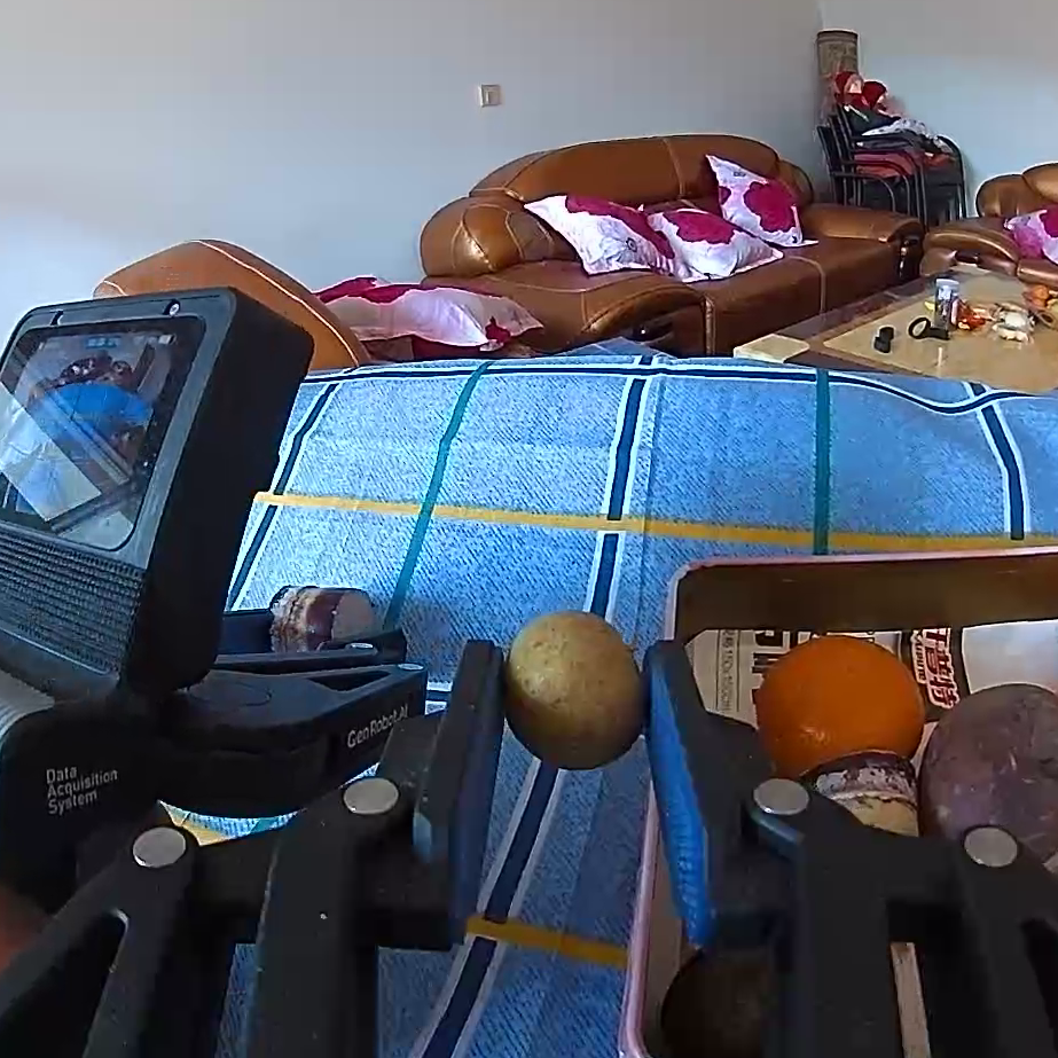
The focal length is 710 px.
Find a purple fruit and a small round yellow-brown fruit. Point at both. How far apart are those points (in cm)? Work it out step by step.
Purple fruit: pixel (1006, 758), depth ≈ 12.8 cm
Small round yellow-brown fruit: pixel (573, 680), depth ≈ 10.8 cm
Gap across the image ≈ 10.4 cm
Depth gap = 12.8 − 10.8 = 2.0 cm
Straight-line distance = √(gap across the image² + depth gap²) = √(10.4² + 2.0²) = 10.6 cm
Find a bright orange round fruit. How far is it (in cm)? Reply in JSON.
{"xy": [841, 695], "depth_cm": 16.5}
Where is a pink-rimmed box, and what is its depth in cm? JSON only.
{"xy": [802, 597], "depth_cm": 21.0}
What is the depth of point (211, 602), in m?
0.115
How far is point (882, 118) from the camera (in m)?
3.166
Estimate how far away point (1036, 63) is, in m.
2.695
